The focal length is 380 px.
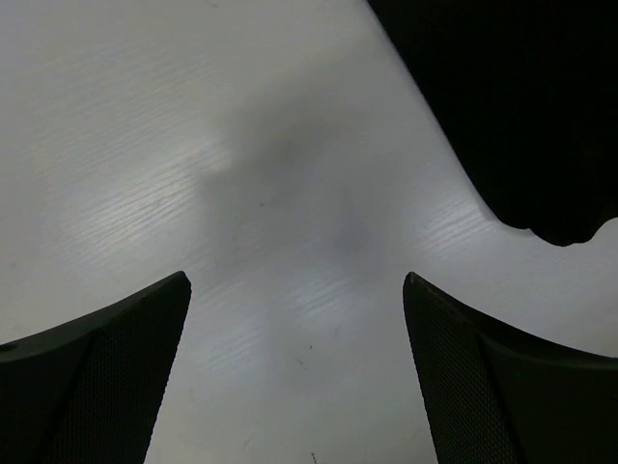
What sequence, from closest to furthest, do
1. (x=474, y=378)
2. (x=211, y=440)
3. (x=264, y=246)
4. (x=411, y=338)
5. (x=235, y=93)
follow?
(x=474, y=378)
(x=411, y=338)
(x=235, y=93)
(x=264, y=246)
(x=211, y=440)

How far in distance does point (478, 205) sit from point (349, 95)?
5.11 inches

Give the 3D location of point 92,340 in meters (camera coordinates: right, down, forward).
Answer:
(-0.048, 0.023, 0.083)

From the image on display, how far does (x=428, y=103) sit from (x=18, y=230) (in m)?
0.29

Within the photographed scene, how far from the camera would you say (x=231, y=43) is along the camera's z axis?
24.3cm

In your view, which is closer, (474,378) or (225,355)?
(474,378)

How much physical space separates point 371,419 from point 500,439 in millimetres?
266

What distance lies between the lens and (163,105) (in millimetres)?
244

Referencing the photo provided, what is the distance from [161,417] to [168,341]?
0.20 m

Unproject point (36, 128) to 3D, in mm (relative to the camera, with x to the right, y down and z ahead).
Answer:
(-171, -67, 235)

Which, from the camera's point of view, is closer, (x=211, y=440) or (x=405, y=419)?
(x=211, y=440)

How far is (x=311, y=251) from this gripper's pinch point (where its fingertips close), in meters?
0.13

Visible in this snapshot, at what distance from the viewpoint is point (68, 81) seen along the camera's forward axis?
0.765ft

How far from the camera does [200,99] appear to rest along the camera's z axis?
247 millimetres

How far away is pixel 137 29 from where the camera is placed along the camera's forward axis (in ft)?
0.77

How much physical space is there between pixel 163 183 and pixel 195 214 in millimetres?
29

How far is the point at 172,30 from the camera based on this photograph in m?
0.24

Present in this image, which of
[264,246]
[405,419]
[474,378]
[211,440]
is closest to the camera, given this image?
[474,378]

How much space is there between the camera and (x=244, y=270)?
0.896 ft

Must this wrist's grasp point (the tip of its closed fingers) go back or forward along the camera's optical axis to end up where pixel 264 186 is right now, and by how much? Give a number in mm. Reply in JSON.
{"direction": "forward", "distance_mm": 114}

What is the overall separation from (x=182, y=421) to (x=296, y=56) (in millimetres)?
279

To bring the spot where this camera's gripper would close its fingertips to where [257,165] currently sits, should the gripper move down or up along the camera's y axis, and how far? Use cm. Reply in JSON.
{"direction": "up", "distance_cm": 6.4}

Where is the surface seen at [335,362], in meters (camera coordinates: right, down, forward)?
(0.021, 0.100, 0.298)

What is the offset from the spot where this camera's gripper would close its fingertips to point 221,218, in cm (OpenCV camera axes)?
(-5.5, -2.8, 11.4)

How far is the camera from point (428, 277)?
296 mm

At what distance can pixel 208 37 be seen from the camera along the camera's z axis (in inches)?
9.45

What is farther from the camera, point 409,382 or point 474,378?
point 409,382
